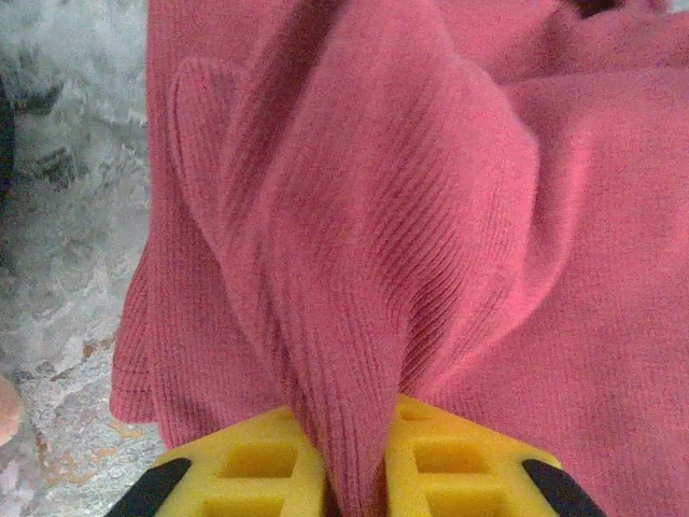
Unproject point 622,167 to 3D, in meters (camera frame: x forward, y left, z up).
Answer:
(0.120, -0.079, 0.026)

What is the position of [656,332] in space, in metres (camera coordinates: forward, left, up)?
(0.127, -0.093, -0.022)

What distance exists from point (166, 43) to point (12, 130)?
0.200 ft

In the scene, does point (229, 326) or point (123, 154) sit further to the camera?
point (123, 154)

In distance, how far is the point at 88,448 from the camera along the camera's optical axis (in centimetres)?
14.8

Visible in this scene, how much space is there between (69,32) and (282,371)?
0.459 ft

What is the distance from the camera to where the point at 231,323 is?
0.376ft

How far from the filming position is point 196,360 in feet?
0.38

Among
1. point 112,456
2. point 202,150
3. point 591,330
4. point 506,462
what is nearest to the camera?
point 506,462

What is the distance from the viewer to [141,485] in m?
0.06

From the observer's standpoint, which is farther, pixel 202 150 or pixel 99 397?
pixel 99 397

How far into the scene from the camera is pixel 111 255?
0.14m

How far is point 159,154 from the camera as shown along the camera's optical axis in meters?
0.11

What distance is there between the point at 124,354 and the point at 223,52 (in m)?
0.09

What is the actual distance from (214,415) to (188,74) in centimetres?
9.0

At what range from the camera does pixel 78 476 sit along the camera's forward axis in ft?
0.49

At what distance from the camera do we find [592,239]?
0.12 m
